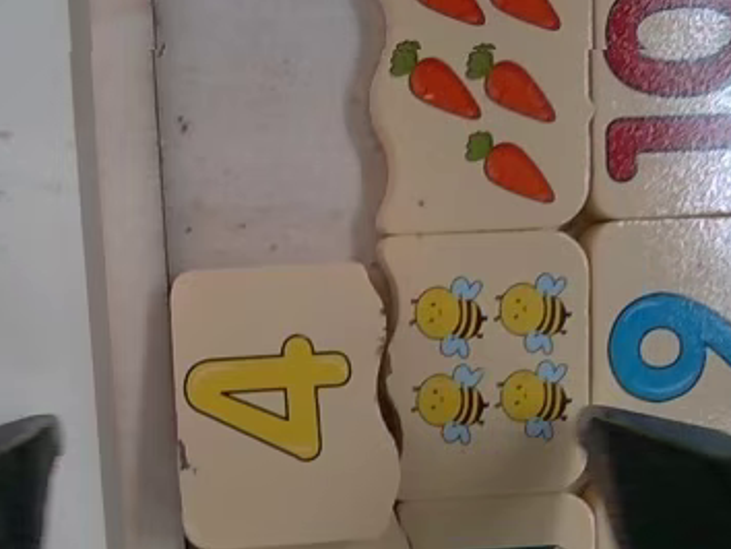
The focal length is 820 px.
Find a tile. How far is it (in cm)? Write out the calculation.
Position in the image: (290, 453)
Endpoints: (277, 267), (292, 543)
Size in the image = sqrt((292 - 277)**2 + (543 - 267)**2) = 276 px
Physical size ~ 3.6 cm
Depth = focal length * physical size / size in the image = 820 * 3.6 / 276 = 10.7 cm
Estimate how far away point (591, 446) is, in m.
0.097
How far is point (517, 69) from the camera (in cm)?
10.6
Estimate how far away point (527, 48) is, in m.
0.106
